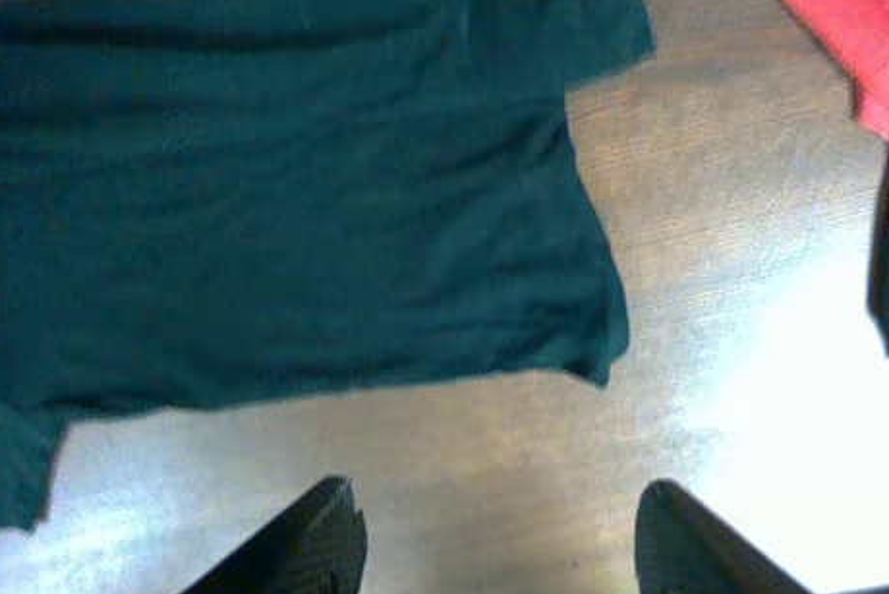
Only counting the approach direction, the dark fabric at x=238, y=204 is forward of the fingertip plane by 26.6 centimetres.
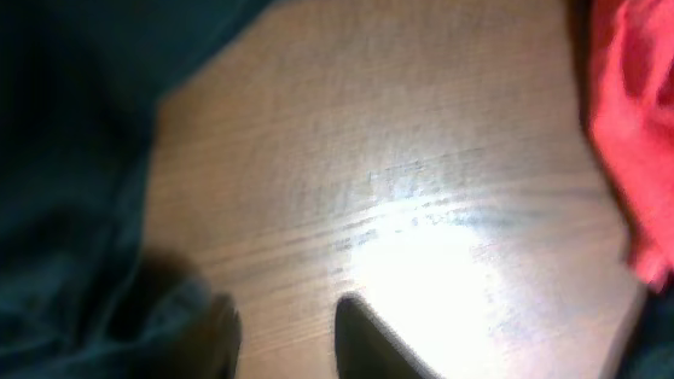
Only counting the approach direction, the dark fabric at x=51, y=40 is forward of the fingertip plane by 5.1 centimetres.
